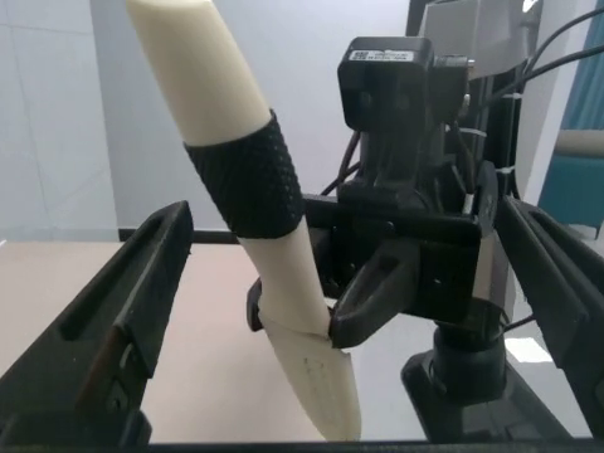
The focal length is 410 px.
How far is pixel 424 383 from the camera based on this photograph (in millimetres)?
487

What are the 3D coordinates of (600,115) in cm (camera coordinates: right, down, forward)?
(299.9, -112.0, 393.9)

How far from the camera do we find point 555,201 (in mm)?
2768

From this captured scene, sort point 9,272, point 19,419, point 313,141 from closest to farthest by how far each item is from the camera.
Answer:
point 19,419, point 9,272, point 313,141

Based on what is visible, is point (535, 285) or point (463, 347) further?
point (463, 347)

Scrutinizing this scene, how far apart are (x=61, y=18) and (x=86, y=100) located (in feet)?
0.730

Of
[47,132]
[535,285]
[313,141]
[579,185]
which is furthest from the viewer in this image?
[579,185]

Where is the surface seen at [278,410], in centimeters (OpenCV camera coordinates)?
(-2.6, 20.7, 45.2)

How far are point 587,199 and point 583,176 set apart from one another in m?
0.177

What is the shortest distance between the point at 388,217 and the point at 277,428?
0.321 m

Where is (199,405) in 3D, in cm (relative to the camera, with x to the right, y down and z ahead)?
(-11.4, 19.9, 44.9)

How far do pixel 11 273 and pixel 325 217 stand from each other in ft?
2.201

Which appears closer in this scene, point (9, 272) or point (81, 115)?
point (9, 272)

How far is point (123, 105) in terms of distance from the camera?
1.519m

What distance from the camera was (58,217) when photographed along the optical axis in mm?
1047

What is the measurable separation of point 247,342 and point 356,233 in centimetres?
39.5

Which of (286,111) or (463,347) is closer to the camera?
(463,347)

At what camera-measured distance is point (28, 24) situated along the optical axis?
0.842m

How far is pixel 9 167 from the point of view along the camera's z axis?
2.696 feet

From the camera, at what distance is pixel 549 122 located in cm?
239.5

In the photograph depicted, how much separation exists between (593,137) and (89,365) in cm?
336.0

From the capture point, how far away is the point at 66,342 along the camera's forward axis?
2.95 inches

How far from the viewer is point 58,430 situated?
0.201 feet
